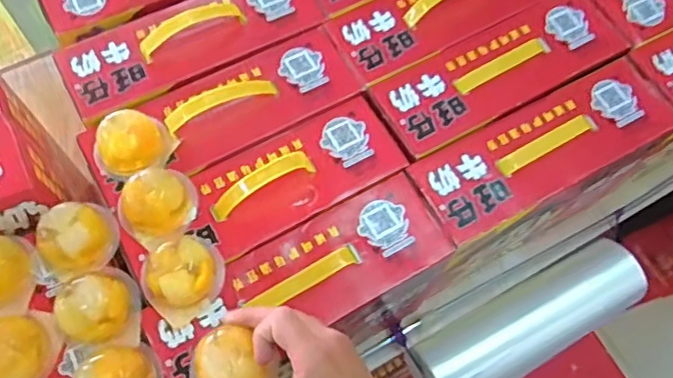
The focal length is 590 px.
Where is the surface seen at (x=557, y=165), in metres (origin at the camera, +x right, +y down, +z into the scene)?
(0.218, -0.023, 0.580)

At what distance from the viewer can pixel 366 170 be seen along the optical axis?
0.562m

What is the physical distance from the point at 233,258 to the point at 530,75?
0.356m

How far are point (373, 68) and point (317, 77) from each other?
58mm

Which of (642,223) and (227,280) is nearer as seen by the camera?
(227,280)

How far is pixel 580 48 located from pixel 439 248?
0.281 meters

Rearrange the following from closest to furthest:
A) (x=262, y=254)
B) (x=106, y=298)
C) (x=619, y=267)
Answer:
(x=106, y=298)
(x=262, y=254)
(x=619, y=267)

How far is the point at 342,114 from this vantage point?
58.6 centimetres

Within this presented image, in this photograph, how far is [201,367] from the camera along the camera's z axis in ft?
1.459

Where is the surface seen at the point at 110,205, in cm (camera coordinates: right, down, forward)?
(-20.5, 1.5, 53.4)

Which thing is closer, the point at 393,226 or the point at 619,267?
the point at 393,226

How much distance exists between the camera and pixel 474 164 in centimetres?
56.5

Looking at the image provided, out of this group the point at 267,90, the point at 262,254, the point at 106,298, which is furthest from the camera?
the point at 267,90

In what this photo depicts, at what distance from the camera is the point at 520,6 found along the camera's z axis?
65.1 cm

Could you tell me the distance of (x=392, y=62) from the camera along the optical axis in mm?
611

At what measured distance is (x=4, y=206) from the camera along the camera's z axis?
489mm

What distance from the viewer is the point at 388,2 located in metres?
0.641

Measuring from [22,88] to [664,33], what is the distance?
824mm

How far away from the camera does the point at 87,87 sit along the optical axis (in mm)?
581

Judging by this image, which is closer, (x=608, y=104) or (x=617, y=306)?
(x=608, y=104)

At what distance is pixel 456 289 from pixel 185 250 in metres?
0.363

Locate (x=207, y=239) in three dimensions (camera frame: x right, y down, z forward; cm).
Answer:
(-11.4, 4.5, 52.2)

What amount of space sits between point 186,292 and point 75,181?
257 millimetres
